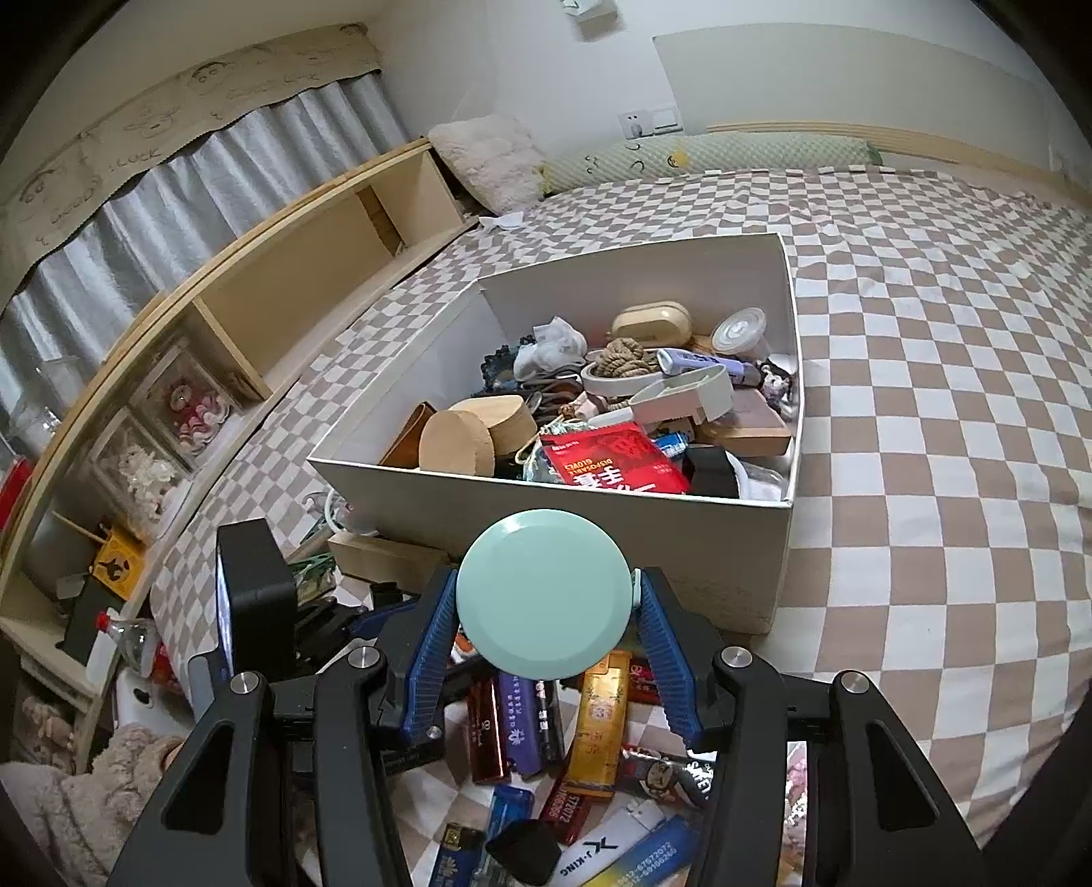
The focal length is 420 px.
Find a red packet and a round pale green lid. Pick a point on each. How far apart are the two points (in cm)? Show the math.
Red packet: pixel (615, 464), depth ≈ 21.6 cm
Round pale green lid: pixel (542, 594), depth ≈ 10.9 cm
Difference in the image plane ≈ 5.0 cm
Depth difference = 21.6 - 10.9 = 10.7 cm
Distance = sqrt(difference in the image plane^2 + depth difference^2) = sqrt(5.0^2 + 10.7^2) = 11.8 cm
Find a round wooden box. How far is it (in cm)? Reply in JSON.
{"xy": [457, 443], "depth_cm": 26.6}
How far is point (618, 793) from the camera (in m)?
0.16
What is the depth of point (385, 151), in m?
1.00
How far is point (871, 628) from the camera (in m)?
0.16
